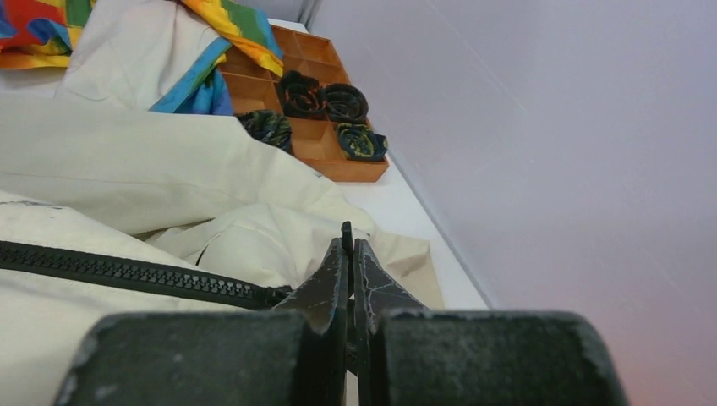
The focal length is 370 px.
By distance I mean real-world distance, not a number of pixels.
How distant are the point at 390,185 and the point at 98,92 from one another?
1.491ft

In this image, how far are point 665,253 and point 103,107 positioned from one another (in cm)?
70.4

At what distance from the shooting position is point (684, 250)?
43.6 centimetres

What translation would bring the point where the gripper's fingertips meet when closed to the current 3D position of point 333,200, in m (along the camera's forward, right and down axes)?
(0.354, -0.030, -0.023)

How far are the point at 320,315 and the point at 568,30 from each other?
1.863 ft

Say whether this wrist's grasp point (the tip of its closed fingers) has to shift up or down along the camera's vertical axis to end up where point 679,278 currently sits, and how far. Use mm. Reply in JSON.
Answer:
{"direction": "down", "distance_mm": 74}

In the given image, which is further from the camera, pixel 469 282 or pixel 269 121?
pixel 469 282

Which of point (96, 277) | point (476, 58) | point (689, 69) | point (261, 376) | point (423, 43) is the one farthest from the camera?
point (423, 43)

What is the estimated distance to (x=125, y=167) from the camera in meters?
0.392

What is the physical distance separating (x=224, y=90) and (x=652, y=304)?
25.41 inches

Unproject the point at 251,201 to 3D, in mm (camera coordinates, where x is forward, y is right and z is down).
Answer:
(438, -126, -3)

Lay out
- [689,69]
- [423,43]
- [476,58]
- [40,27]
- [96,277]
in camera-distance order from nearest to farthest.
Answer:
[96,277], [689,69], [40,27], [476,58], [423,43]

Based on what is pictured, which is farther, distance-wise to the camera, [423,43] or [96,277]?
[423,43]

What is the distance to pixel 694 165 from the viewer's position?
417 mm

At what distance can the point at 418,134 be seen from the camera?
701mm

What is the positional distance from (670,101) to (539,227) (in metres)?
0.224

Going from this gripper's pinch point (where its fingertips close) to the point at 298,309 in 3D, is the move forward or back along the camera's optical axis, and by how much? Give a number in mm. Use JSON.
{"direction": "back", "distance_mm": 70}

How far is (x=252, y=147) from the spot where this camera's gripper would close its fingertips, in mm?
339

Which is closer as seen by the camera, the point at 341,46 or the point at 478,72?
the point at 478,72

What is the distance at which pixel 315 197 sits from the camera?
0.489m

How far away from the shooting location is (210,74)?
0.553 m

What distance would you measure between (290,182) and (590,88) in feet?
1.365

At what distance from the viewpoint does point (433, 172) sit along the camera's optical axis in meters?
0.692

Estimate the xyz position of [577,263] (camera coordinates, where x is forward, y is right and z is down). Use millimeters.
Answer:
(527, 321, 86)

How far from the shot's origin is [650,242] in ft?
1.506

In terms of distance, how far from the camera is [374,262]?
11.4 centimetres

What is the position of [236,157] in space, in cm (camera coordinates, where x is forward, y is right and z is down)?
(42.8, -14.1, -5.5)
